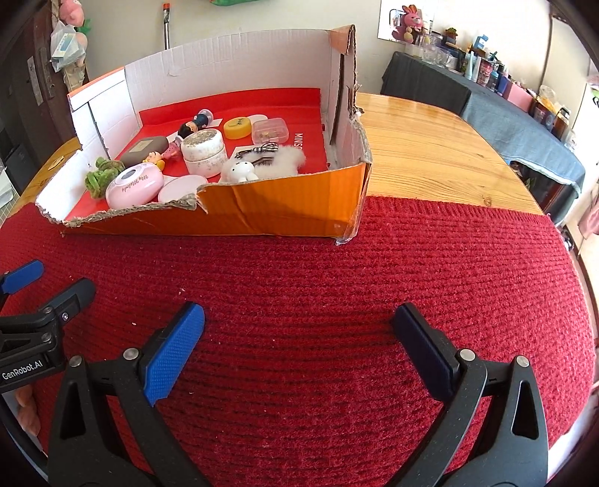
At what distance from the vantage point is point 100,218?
0.288 feet

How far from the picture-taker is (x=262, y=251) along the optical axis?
132mm

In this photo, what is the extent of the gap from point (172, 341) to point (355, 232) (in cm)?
11.0

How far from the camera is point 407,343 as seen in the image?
86 millimetres

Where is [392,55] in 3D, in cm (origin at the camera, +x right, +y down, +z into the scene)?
(48.7, -94.3, 83.1)

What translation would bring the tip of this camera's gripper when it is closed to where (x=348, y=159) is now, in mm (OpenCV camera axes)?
(32, -88, 13)

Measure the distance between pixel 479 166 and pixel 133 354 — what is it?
14.07 inches

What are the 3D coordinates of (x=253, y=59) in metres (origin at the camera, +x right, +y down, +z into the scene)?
(-0.052, -0.210, 0.206)

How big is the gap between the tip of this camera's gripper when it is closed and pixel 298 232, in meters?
0.04

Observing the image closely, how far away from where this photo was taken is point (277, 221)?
0.378ft

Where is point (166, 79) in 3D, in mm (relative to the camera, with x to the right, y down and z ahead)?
(-171, -208, 211)

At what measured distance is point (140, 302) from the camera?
0.359ft

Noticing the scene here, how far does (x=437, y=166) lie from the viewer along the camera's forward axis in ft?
0.66

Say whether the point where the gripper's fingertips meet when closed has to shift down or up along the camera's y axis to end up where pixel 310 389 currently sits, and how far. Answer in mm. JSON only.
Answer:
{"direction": "down", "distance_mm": 31}

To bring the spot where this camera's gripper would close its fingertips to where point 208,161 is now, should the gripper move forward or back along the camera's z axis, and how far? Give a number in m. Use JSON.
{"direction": "forward", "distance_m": 0.031}

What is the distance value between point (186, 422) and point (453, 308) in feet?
0.50

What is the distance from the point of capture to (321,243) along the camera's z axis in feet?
0.45

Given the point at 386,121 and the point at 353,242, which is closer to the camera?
the point at 353,242

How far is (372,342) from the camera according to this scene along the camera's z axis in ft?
0.33

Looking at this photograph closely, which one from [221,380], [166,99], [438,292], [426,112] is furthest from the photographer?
[426,112]

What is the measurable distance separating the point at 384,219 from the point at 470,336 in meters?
0.10

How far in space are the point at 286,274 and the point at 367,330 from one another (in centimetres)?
5.2

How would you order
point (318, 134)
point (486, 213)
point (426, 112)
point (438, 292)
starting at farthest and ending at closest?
point (426, 112) > point (318, 134) > point (486, 213) > point (438, 292)

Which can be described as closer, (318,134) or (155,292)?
(155,292)

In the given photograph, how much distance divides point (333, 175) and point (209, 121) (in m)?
0.22

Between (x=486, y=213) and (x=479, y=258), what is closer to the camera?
(x=479, y=258)

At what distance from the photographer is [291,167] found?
0.478ft
